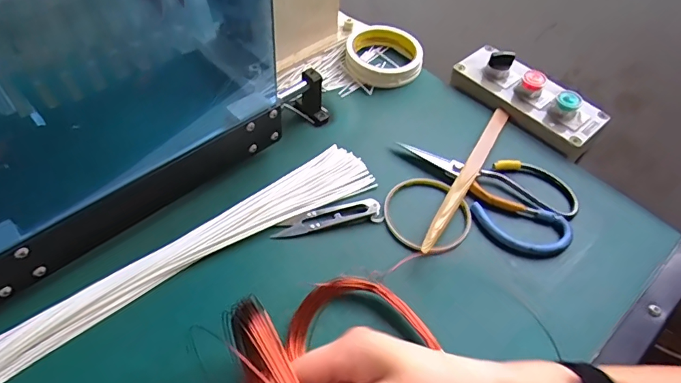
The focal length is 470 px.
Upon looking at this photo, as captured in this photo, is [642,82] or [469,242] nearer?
[469,242]

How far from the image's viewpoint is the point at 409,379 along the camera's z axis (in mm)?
233

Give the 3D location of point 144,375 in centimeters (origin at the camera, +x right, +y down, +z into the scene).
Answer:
(-14.9, 14.0, 35.4)

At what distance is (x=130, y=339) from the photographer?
0.368 meters

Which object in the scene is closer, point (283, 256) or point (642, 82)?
point (283, 256)

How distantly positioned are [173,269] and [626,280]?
0.401 m

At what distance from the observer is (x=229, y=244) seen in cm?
41.6

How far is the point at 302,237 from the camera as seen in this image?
0.422 meters

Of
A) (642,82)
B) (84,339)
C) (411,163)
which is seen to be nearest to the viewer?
(84,339)

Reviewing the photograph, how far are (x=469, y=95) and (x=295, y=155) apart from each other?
0.753 feet

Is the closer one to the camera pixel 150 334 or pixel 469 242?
pixel 150 334

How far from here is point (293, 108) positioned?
52.2cm

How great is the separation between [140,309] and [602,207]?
43.3 centimetres

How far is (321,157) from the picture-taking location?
47.2 centimetres

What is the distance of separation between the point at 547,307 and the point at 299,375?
0.805 ft

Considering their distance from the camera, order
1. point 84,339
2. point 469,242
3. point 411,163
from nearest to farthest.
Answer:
point 84,339
point 469,242
point 411,163

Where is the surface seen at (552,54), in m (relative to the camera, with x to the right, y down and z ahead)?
(0.481, -0.311, 1.059)

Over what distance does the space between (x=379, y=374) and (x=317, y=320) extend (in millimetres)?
138

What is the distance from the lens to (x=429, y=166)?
478mm

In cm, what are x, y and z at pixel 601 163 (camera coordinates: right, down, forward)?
(65.0, -7.1, 116.1)

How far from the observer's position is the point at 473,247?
0.420 m

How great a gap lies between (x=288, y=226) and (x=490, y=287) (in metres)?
0.185

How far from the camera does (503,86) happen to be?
1.788 feet
